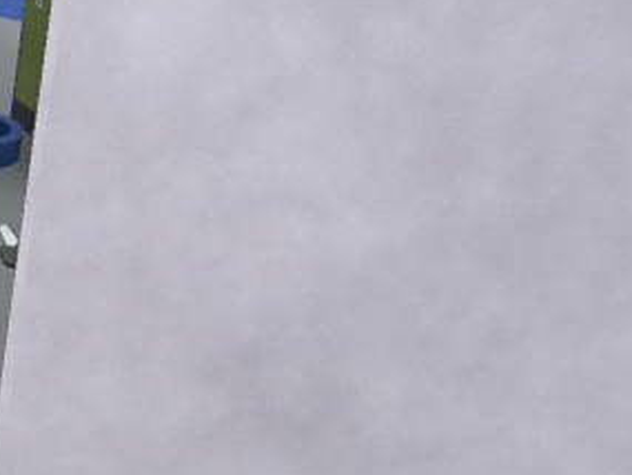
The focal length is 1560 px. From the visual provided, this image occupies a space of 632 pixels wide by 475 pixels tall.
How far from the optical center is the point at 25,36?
1.060 metres

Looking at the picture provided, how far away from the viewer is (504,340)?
1.771 feet

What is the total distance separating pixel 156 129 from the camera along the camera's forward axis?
49.3cm

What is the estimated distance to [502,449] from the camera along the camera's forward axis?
56.2 centimetres

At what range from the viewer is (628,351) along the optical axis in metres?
0.545
